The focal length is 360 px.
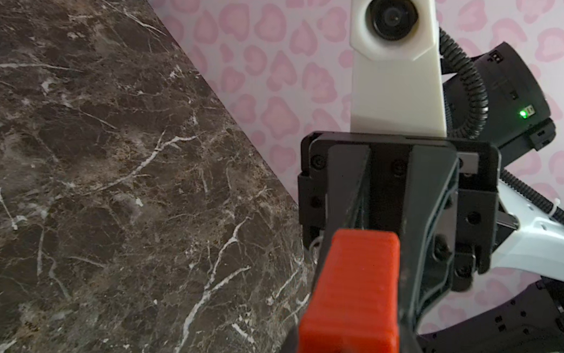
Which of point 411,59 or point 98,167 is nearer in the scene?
point 411,59

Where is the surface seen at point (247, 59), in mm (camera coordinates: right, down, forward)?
(-69, -236, 788)

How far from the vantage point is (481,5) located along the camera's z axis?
583mm

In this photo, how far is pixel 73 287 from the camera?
1.346 feet

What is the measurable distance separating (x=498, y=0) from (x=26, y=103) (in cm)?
71.2

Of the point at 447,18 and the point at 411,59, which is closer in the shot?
the point at 411,59

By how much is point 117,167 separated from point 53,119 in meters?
0.085

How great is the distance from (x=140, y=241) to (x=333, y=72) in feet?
1.494

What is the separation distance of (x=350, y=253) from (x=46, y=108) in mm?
495

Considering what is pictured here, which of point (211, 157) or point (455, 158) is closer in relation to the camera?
point (455, 158)

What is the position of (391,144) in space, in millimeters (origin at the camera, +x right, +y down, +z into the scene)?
(52, -14, 163)

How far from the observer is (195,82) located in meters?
0.727

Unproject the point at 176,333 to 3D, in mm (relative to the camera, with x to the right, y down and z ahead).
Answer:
(-113, 162, 457)

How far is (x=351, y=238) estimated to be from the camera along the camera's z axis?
4.09 inches

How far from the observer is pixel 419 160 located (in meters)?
0.149

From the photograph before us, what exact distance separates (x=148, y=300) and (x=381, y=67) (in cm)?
39.2

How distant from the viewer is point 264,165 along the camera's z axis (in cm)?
75.2

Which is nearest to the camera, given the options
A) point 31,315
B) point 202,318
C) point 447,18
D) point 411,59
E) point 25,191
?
point 411,59

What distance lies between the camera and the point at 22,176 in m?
0.428

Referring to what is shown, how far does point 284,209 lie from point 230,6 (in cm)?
40.9

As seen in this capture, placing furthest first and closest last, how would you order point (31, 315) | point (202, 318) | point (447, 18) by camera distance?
point (447, 18) > point (202, 318) > point (31, 315)

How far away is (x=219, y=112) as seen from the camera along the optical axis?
0.732 m

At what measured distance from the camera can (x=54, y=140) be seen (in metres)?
0.470
